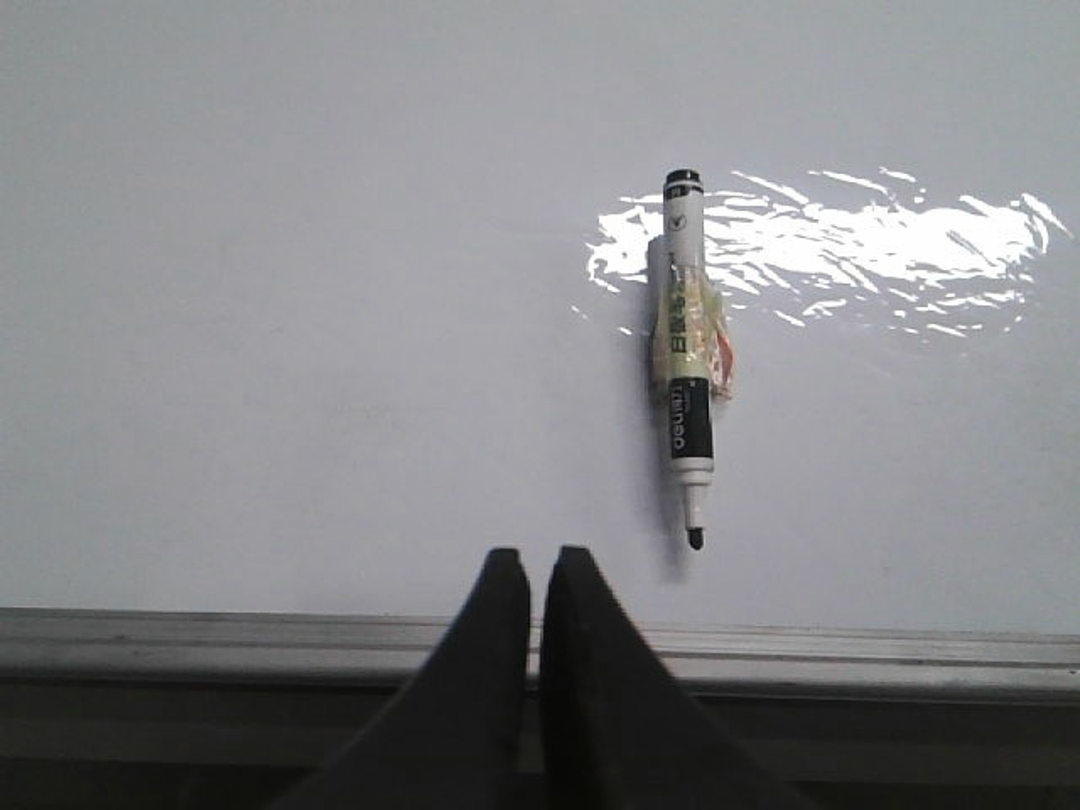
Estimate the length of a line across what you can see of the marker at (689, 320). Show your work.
True span: about 13.5 cm
Opposite edges: (685, 169), (695, 547)
Span in pixels = sqrt((695 - 685)^2 + (547 - 169)^2) = 378 px
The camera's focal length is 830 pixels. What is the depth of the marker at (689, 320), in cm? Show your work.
Distance = focal length * true span / span in pixels = 830 * 13.5 / 378 = 29.6 cm
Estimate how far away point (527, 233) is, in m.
0.33
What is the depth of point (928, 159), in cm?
34.4
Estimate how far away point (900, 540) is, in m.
0.29
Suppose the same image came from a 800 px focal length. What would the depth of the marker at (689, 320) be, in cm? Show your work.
Distance = focal length * true span / span in pixels = 800 * 13.5 / 378 = 28.6 cm
